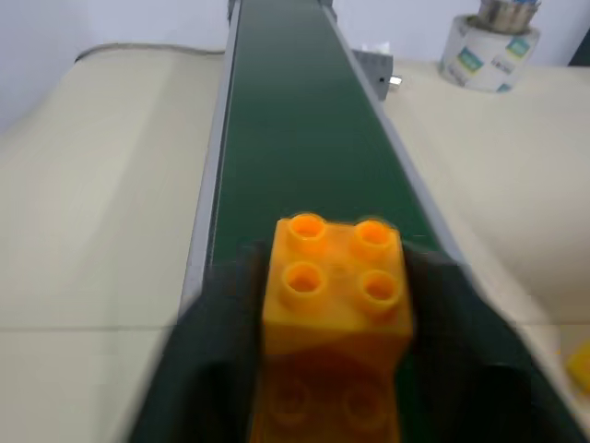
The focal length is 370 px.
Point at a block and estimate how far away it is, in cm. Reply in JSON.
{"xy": [337, 287], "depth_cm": 8.2}
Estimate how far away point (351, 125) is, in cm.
18.5
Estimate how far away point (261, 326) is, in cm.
7.7
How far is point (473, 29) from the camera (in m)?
0.395
